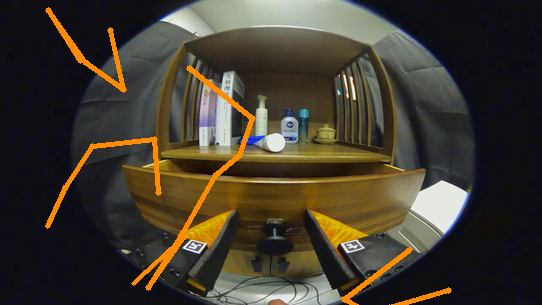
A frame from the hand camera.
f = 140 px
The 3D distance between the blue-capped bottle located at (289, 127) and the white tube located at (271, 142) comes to 22.6 centimeters.
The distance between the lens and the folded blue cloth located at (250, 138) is 41.0 centimeters.
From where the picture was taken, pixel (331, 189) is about 14.1 centimeters away.
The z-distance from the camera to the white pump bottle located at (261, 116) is 45.9 centimeters.
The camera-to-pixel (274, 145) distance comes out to 25.6 centimeters.
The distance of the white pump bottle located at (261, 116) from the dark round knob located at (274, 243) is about 43.7 centimeters.
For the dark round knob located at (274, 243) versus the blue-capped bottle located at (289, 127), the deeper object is the blue-capped bottle.
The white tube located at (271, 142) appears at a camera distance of 25.6 centimeters.
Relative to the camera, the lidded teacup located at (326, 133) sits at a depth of 47.0 centimeters.
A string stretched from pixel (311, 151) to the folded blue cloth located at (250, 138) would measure 19.9 centimeters.
